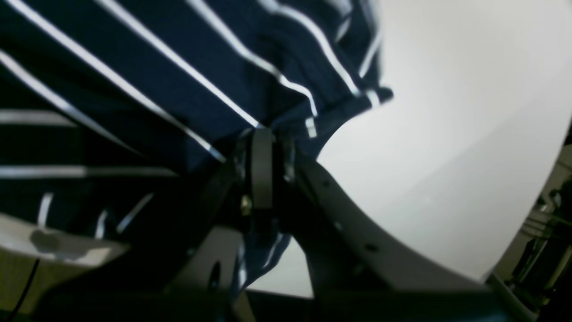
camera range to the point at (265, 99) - 0.14 metres
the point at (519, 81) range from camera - 0.22 metres
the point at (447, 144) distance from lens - 0.21 metres
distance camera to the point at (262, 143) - 0.10 metres
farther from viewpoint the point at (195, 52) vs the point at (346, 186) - The point at (346, 186)
